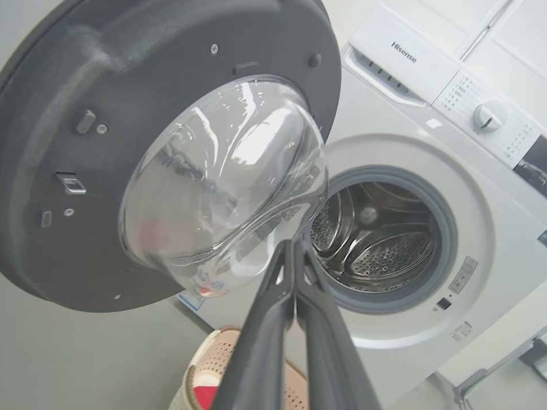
Q: how far between the washing machine seen at (x=426, y=131) and the spot at (x=505, y=255)
Answer in centimeters.
A: approx 29.0 centimeters
Q: how far between the spot at (x=400, y=192) and the spot at (x=401, y=210)
Answer in centimeters.
A: approx 4.0 centimeters
Q: how far between the spot at (x=354, y=325) and the spot at (x=33, y=336)
Answer in centimeters.
A: approx 59.8 centimeters
Q: how far between the spot at (x=541, y=247) and the spot at (x=436, y=216)
Answer in centimeters.
A: approx 22.4 centimeters
Q: How far from the camera would you say the washing machine seen at (x=426, y=131) is in centimeters?
A: 49.1 centimeters from the camera.
Q: Depth of the spot at (x=400, y=192) from the viewer in centimeters?
A: Its depth is about 52.8 centimeters.
